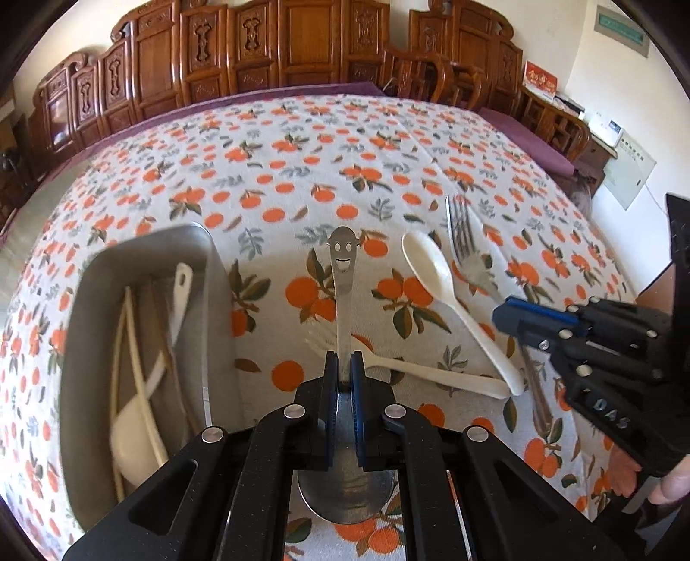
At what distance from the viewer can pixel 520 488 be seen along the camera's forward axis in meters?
0.04

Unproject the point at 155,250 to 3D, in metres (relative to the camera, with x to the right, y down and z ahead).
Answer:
(-0.143, -0.033, 0.161)

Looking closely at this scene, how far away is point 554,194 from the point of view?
1.111 feet

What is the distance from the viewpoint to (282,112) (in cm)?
40.0

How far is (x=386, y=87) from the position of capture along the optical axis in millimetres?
834

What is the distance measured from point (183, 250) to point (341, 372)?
14.7cm

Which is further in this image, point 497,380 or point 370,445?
point 497,380

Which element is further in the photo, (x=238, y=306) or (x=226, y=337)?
(x=238, y=306)

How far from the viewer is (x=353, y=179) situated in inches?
10.97

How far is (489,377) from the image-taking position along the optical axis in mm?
167

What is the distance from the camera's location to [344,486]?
9.1 centimetres

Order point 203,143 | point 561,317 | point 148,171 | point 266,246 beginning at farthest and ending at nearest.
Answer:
point 203,143 > point 148,171 > point 266,246 > point 561,317

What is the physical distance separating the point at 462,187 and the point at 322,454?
332mm

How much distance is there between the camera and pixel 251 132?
347 mm

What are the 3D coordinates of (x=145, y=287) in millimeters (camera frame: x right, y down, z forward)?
(-173, -6, 183)

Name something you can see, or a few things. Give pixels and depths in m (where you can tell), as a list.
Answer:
- white plastic spoon (431, 268): 0.206 m
- white plastic fork (431, 373): 0.166 m
- metal spoon (343, 259)
- grey tray (151, 240): 0.154 m

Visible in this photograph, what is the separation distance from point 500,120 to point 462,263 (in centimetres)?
111.0

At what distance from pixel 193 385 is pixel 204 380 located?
64mm
